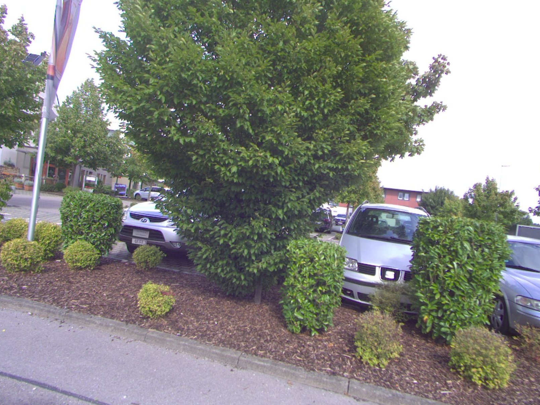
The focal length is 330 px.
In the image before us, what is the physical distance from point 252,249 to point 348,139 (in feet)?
4.92

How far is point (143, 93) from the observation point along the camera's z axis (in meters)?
2.94

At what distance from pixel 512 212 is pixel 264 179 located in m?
34.8

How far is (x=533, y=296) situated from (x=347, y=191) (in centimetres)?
273

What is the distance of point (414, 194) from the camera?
69192 millimetres

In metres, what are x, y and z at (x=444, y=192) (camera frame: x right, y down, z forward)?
(32.09, -1.70, 60.21)

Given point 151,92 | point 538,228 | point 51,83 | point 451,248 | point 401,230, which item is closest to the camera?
point 151,92

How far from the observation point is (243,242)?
11.8ft

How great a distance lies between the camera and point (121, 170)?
32.1m

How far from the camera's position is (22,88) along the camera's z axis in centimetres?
1235

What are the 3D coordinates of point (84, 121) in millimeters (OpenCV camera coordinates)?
(-14436, -6068, 26670)

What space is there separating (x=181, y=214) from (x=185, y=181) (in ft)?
1.26

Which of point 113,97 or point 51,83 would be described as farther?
point 51,83

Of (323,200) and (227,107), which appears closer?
(227,107)

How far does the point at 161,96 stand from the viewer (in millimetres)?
2930

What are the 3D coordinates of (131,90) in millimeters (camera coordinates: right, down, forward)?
(-1261, -985, 3120)

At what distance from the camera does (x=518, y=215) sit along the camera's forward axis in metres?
29.6

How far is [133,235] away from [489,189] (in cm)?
3909

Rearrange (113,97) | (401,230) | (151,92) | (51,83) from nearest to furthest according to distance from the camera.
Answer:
(151,92)
(113,97)
(51,83)
(401,230)

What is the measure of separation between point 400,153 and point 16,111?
13.4 metres

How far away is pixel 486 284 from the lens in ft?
11.1

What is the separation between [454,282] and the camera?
3.50 m

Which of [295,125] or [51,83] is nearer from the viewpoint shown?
[295,125]
